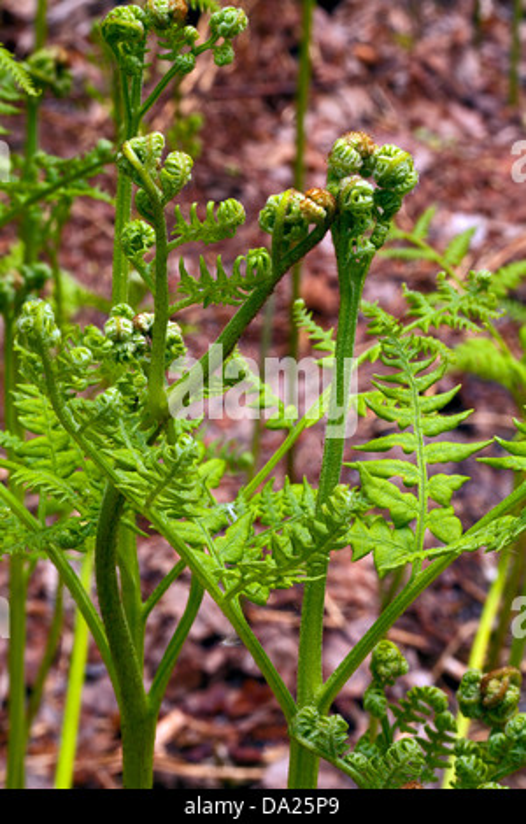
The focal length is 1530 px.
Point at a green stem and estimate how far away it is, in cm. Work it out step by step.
Location: (326, 488)
Opposite edges: (300, 788), (337, 225)
Apparent span = √((337 - 300)² + (788 - 225)²) = 564 px
True span ≈ 21.2 cm
Depth = focal length × true span / apparent span = 1530 × 21.2 / 564 = 57.5 cm
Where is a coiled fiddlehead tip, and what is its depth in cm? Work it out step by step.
Location: (297, 213)
Opposite edges: (260, 221), (334, 202)
Apparent span = √((334 - 260)² + (221 - 202)²) = 76 px
True span ≈ 2.6 cm
Depth = focal length × true span / apparent span = 1530 × 2.6 / 76 = 52.3 cm
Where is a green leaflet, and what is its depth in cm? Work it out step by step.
Location: (411, 472)
Opposite edges: (404, 563), (418, 339)
Apparent span = √((418 - 404)² + (563 - 339)²) = 224 px
True span ≈ 8.5 cm
Depth = focal length × true span / apparent span = 1530 × 8.5 / 224 = 58.1 cm
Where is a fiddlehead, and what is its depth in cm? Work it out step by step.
Location: (127, 37)
Opposite edges: (121, 6), (134, 76)
Apparent span = √((134 - 121)² + (76 - 6)²) = 71 px
True span ≈ 2.6 cm
Depth = focal length × true span / apparent span = 1530 × 2.6 / 71 = 56.0 cm
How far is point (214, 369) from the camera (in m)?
0.542
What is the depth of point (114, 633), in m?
0.591
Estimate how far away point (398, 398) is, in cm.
58.5
